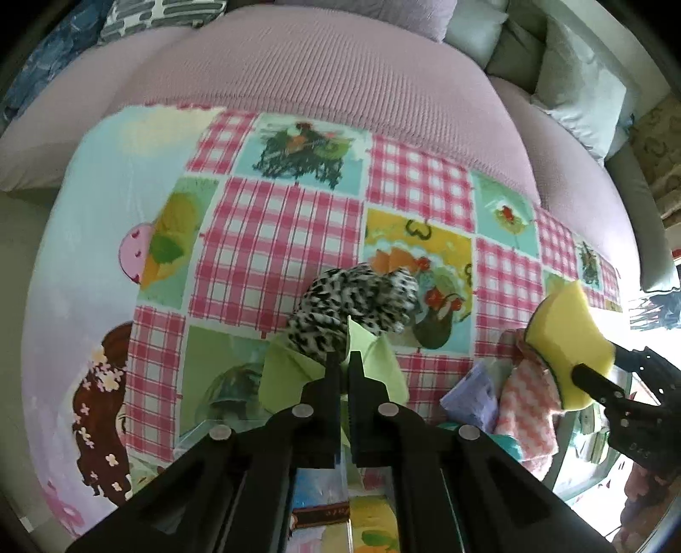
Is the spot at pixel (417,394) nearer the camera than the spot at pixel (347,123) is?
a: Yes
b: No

a

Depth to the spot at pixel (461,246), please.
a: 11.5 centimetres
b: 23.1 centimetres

b

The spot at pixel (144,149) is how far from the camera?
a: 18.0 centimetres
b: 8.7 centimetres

a

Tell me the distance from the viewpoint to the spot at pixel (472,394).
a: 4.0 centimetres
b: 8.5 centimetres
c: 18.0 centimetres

c

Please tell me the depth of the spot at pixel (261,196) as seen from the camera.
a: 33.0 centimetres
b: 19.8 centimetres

b

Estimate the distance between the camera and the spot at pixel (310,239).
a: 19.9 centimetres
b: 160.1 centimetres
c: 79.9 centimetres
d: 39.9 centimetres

a

